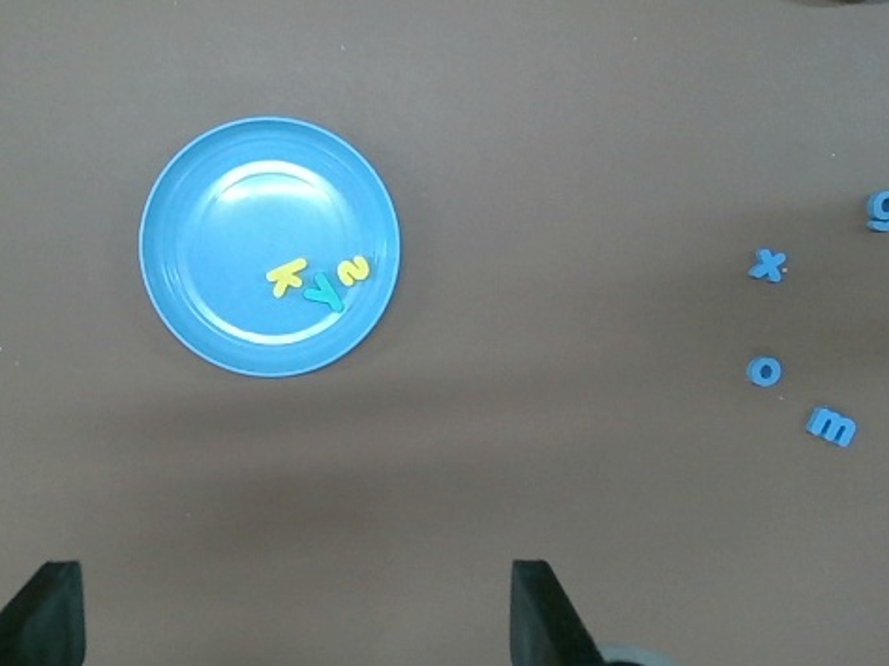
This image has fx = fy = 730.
1. I need the width of the blue plate.
Roughly 198 millimetres.
